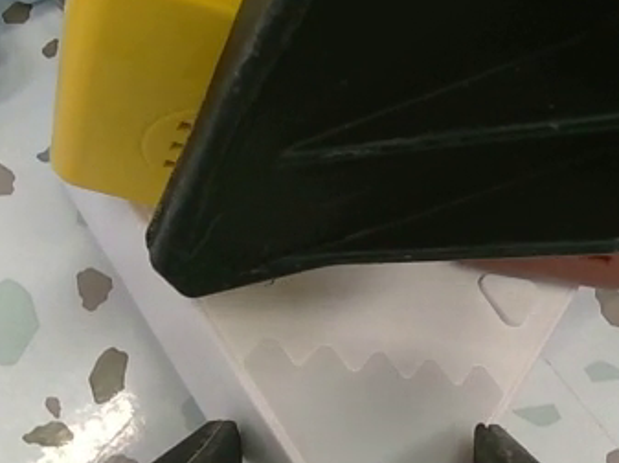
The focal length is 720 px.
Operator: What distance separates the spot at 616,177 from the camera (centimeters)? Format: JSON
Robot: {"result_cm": 9.1}
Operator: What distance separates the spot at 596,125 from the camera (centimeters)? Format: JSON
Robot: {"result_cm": 8.5}
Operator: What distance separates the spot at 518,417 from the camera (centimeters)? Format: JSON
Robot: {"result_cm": 19.8}
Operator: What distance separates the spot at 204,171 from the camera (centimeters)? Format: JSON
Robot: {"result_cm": 10.2}
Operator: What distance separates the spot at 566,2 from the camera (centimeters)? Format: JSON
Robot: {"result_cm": 7.8}
